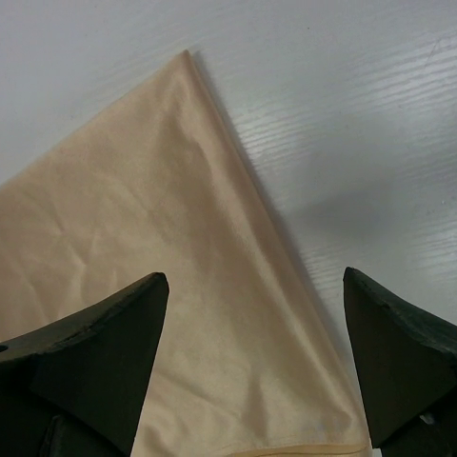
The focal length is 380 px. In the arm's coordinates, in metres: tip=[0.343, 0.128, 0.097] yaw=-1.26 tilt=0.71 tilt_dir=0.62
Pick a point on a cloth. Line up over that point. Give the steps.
Cloth: pixel (148, 190)
Where the gripper would land: (290, 240)
Error right in the image ~ -0.088 m
Error up in the image ~ 0.027 m
Image right, in the arm's axes = (cos(yaw), sin(yaw)) = (cos(-1.26), sin(-1.26)) = (0.306, -0.952)
Image up, in the arm's axes = (-sin(yaw), cos(yaw)) = (0.952, 0.306)
Move = error right * image right + error up * image up = -0.088 * (0.306, -0.952) + 0.027 * (0.952, 0.306) = (-0.001, 0.092) m
New position = tip + move = (0.343, 0.128) + (-0.001, 0.092) = (0.342, 0.220) m
Length of the move = sqrt((-0.001)**2 + 0.092**2) = 0.092 m
Lined up to begin with (within 0.02 m)? 0.092 >= 0.02, so no
